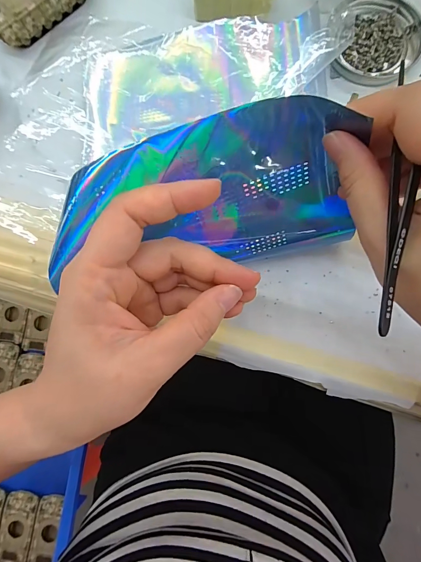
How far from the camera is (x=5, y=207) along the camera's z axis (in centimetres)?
24.5

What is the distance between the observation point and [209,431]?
412mm

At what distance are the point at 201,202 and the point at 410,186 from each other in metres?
0.091

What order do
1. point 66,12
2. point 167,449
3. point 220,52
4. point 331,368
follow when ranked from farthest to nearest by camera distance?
point 167,449 → point 66,12 → point 220,52 → point 331,368

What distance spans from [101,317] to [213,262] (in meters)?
0.059

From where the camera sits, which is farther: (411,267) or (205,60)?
(205,60)

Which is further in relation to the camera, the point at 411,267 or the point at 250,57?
the point at 250,57

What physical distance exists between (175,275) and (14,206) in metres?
0.159

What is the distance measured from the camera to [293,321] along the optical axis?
229mm

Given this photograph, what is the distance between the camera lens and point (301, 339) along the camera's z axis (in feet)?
0.742

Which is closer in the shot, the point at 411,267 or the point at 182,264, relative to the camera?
the point at 411,267

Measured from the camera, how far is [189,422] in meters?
0.419

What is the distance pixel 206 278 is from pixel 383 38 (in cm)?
26.9

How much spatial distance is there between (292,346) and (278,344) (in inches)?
0.44

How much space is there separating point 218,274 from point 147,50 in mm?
214

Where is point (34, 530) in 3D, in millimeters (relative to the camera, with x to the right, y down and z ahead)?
(-269, 382, 461)

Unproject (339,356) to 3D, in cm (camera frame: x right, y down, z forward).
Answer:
(9.6, 5.7, 22.3)

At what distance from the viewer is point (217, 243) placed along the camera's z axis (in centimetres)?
19.6

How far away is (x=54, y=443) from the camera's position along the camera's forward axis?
5.79 inches

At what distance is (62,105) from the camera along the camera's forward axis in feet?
0.857

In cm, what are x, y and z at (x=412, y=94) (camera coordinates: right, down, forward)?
(7.8, -7.2, 11.9)

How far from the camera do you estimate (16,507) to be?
470mm

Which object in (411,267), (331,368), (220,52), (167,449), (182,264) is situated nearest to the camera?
(411,267)
